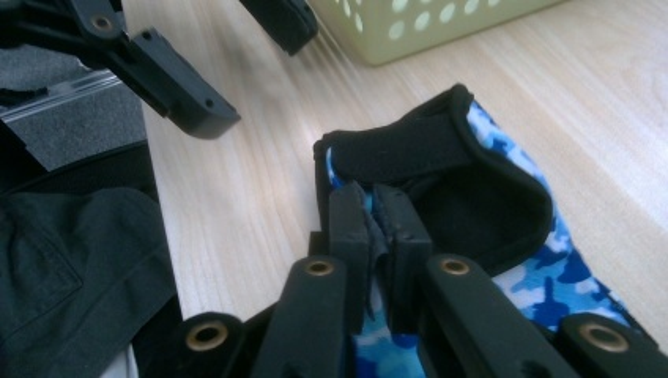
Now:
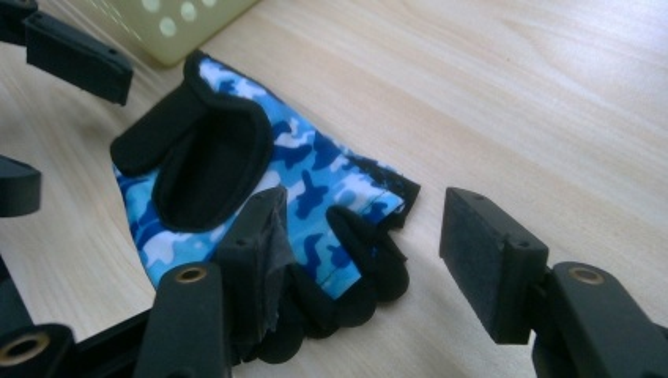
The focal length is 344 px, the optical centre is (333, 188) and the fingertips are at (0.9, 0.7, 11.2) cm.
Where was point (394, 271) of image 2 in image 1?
out of view
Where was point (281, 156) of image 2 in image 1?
[540, 255]
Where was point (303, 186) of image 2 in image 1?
[542, 295]
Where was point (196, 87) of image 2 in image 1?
[460, 128]
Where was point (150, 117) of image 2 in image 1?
[392, 133]
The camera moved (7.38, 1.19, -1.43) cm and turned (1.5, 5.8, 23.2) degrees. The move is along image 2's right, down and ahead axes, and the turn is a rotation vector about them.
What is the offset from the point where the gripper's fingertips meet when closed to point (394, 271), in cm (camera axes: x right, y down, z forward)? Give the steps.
In image 1: out of view, so can't triangulate
Depth ≈ 12.0 cm
Right of the camera = (x − centre x) × depth ÷ focal length = (394 − 333) × 12.0 ÷ 344 = 2.1 cm
Down from the camera = (y − centre y) × depth ÷ focal length = (271 − 188) × 12.0 ÷ 344 = 2.9 cm
Offset = (right, down, depth) − fingertips = (2.1, 2.9, 12.0) − (0.9, 0.7, 11.2) = (1.2, 2.2, 0.8) cm
Between the fingers? no
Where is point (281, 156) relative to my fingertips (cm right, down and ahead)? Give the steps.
In image 1: (540, 255)
Lens distortion: small
With the camera's turn undone = (540, 255) rotated by (-1.5, -5.8, -23.2) degrees = (507, 184)
Parallax in x = 507 − 281 = 226 px
Pixels from centre = 507 − 333 = 174 px
Depth = (focal length × move right − pixels from centre × move ahead) ÷ parallax = (344 × 7.38 − 174 × (-1.43)) ÷ 226 = (2538.72 − (-248.82)) ÷ 226 = 2787.54 ÷ 226 = 12.3 cm
Right of the camera = (x − centre x) × depth ÷ focal length = (281 − 333) × 12.3 ÷ 344 = -1.9 cm
Down from the camera = (y − centre y) × depth ÷ focal length = (156 − 188) × 12.3 ÷ 344 = -1.1 cm
Offset = (right, down, depth) − fingertips = (-1.9, -1.1, 12.3) − (0.9, 0.7, 11.2) = (-2.8, -1.8, 1.1) cm
Between the fingers? no
